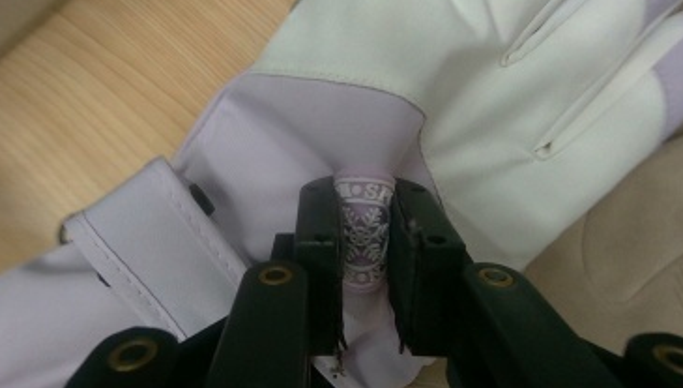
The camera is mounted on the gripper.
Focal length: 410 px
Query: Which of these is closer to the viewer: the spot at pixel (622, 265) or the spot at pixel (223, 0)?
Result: The spot at pixel (622, 265)
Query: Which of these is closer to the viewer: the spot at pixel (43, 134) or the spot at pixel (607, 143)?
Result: The spot at pixel (607, 143)
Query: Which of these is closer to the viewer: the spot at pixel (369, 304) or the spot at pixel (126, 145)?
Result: The spot at pixel (369, 304)
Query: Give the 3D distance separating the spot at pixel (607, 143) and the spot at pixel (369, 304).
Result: 97 millimeters
